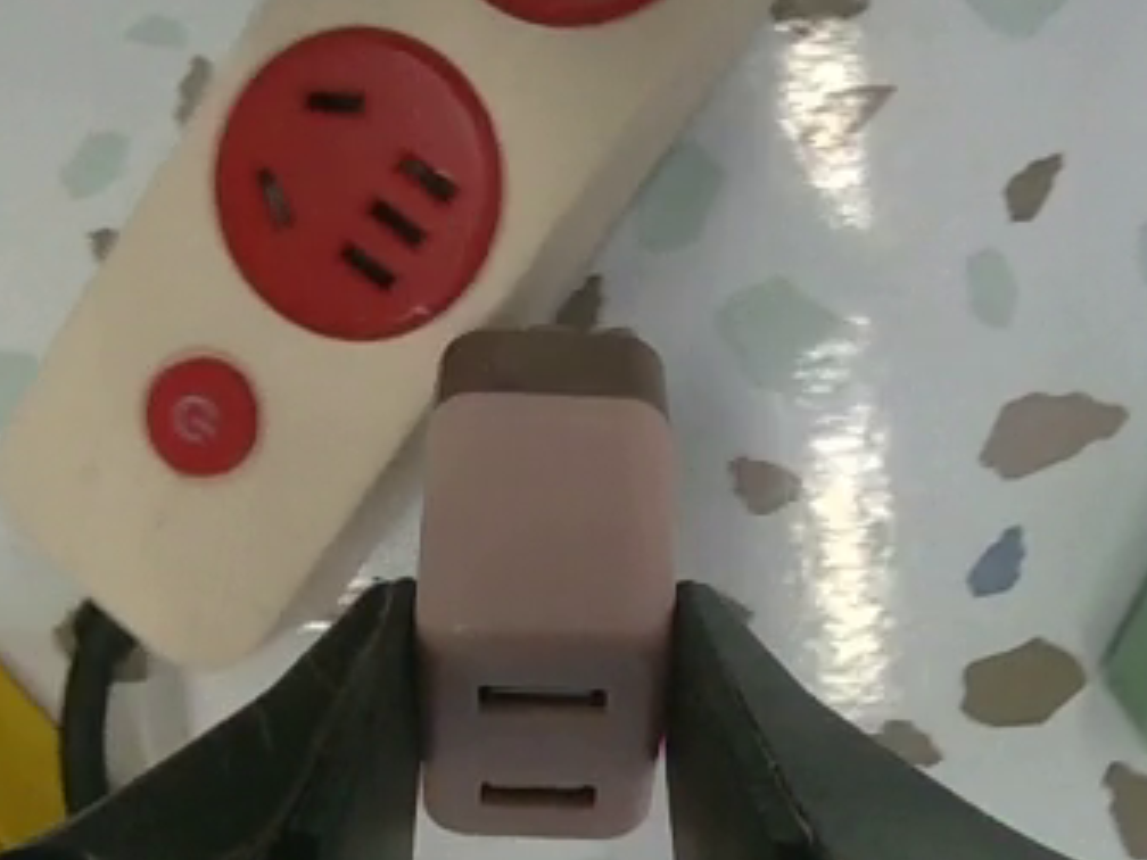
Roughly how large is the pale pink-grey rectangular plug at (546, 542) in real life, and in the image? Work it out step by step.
Real span ≈ 5.4 cm
Opposite edges: (546, 329), (546, 834)
Apparent span = 834 - 329 = 505 px
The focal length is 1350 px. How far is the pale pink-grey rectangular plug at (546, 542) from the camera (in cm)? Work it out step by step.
Distance from the camera = focal length × real span / apparent span = 1350 × 5.4 / 505 = 14.4 cm
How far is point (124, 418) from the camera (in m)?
0.174
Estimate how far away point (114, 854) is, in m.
0.075
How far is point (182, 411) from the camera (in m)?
0.171
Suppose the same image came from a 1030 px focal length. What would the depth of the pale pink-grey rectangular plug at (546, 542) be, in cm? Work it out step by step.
Distance from the camera = focal length × real span / apparent span = 1030 × 5.4 / 505 = 11.0 cm
